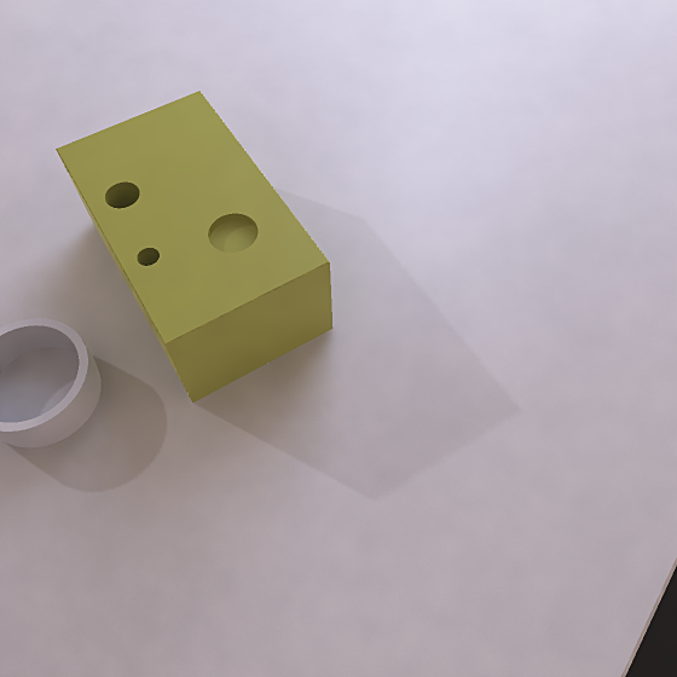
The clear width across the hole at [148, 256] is 1.1 cm.
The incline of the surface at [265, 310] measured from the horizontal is 90 deg.
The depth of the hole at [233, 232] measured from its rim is 0.5 cm.
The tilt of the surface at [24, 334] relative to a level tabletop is 89 deg.
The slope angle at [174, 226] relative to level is 0 deg.
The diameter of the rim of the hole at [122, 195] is 1.8 cm.
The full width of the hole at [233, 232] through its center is 2.5 cm.
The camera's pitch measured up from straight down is 30 deg.
